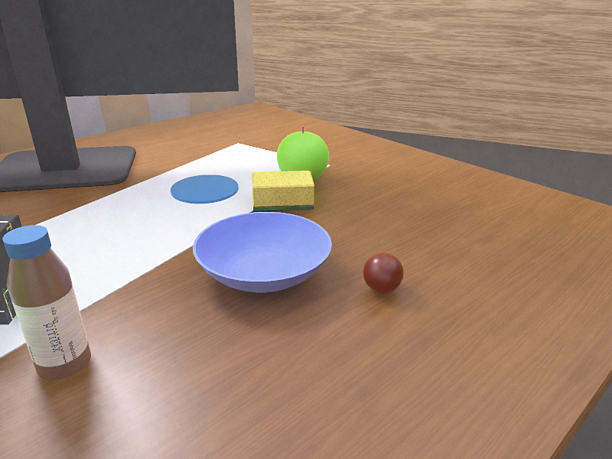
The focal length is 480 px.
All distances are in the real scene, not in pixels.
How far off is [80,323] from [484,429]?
1.105ft

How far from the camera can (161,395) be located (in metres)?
0.392

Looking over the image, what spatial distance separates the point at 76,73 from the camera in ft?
2.470

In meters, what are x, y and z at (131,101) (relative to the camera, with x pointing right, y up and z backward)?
(-0.381, 0.280, -1.057)

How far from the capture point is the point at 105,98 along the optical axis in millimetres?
1015

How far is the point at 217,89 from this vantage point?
0.805 metres

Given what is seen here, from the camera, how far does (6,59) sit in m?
0.726

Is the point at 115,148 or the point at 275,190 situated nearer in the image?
the point at 275,190

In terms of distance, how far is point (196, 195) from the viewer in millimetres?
722

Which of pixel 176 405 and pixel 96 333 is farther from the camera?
pixel 96 333

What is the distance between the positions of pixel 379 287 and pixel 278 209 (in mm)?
237

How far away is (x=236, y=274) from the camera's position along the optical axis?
1.775ft

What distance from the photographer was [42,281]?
0.366 metres

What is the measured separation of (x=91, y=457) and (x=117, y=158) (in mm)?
603

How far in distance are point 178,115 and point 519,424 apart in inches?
39.26

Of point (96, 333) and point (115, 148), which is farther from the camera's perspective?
point (115, 148)

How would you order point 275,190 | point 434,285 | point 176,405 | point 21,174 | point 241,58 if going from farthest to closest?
point 241,58 → point 21,174 → point 275,190 → point 434,285 → point 176,405

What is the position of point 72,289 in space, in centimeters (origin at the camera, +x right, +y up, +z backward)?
(-19.0, -4.9, -39.3)

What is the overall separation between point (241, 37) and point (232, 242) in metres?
0.784

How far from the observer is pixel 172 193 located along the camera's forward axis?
0.729 metres

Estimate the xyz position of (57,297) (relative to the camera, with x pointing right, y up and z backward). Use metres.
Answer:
(-0.194, -0.053, -0.377)

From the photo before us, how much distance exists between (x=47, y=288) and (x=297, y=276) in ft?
0.716

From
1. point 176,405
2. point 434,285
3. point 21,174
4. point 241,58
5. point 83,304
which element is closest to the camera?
point 176,405
